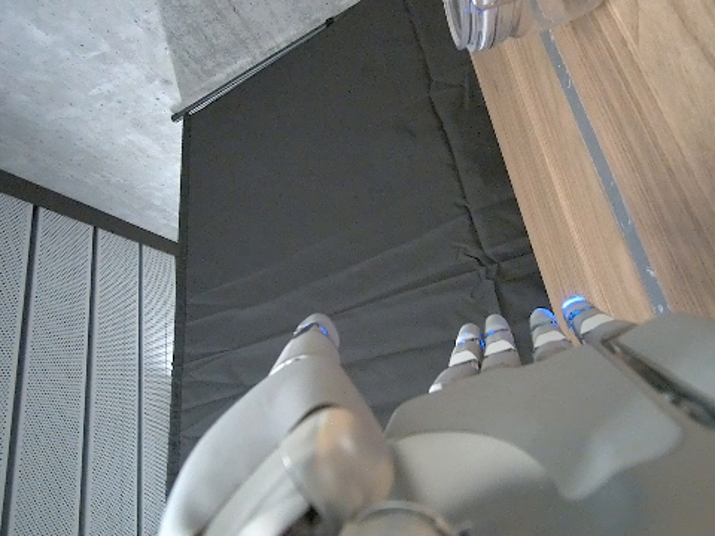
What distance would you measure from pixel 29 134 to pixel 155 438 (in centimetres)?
114.6

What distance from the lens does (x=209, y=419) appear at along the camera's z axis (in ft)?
2.576

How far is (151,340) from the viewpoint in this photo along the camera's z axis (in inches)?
67.19

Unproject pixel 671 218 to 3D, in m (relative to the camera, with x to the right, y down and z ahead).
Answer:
(0.177, -0.026, 0.163)

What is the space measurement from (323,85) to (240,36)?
0.299 metres

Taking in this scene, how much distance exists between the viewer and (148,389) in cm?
161.9

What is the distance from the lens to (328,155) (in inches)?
33.04

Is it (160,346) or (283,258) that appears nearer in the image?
(283,258)

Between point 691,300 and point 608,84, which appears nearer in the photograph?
point 691,300

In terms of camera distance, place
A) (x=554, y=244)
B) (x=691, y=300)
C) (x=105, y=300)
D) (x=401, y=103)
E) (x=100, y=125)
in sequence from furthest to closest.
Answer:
(x=105, y=300)
(x=100, y=125)
(x=401, y=103)
(x=554, y=244)
(x=691, y=300)

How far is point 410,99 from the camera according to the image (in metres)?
0.754

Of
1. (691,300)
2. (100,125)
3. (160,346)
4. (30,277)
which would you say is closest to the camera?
(691,300)

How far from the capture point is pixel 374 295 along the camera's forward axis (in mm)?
682

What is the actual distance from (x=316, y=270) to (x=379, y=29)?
1.922 ft

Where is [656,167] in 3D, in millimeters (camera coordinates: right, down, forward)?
(171, -53, 167)

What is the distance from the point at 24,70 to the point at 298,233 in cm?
88.2

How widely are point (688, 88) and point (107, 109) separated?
144.9cm

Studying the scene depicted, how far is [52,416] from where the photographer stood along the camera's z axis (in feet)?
4.270

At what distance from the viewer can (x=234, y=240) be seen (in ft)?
3.000

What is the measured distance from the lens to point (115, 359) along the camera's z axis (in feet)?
5.045

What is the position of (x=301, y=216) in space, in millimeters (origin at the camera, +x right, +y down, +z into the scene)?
(-126, -112, 831)

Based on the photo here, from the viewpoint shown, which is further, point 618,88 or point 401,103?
point 401,103

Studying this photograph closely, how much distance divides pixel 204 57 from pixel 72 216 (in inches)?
36.87
